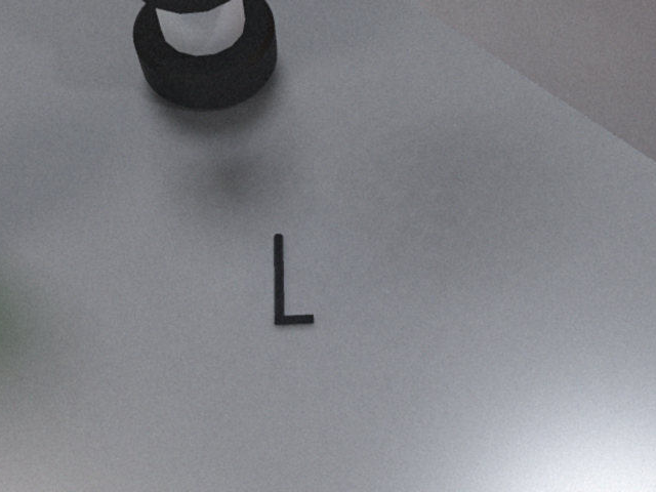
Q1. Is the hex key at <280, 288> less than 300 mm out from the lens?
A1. no

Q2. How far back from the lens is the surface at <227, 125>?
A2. approx. 571 mm

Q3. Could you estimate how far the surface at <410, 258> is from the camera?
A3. approx. 519 mm

